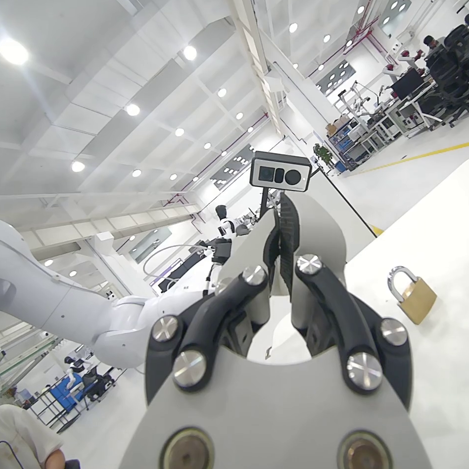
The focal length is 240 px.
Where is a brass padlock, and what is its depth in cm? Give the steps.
Location: (413, 297)
Edge pixels: (398, 303), (423, 280)
Size in the image = √((423 − 398)² + (303 − 280)²) = 34 px
True size ≈ 4.2 cm
Depth = focal length × true size ÷ size in the image = 240 × 4.2 ÷ 34 = 29.6 cm
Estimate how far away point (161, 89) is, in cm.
372.1
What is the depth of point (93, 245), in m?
4.760
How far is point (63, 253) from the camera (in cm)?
449.5
